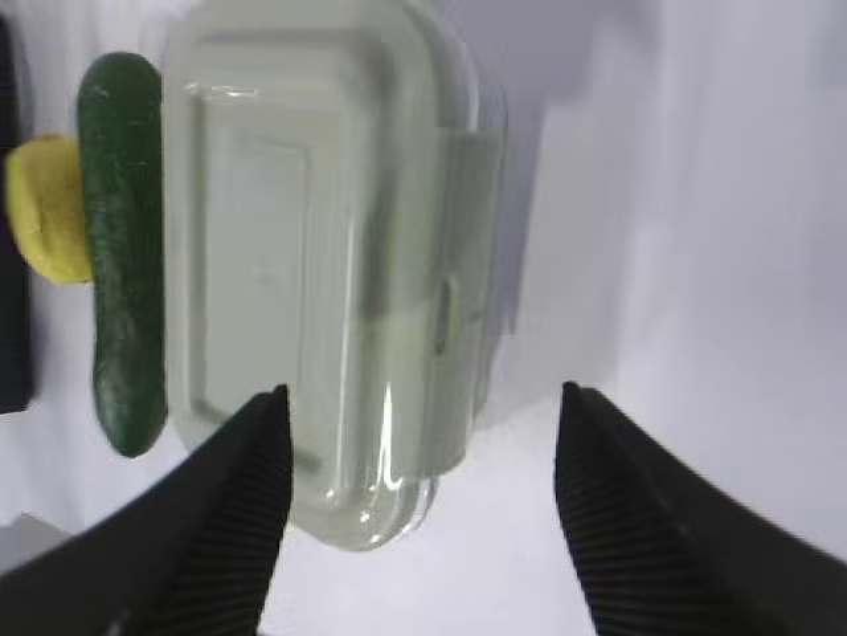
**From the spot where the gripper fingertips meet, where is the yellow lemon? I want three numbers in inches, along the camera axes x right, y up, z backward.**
(-6.4, 2.5, -6.4)

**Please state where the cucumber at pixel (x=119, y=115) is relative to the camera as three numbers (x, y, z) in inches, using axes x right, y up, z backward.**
(-4.5, 2.6, -9.6)

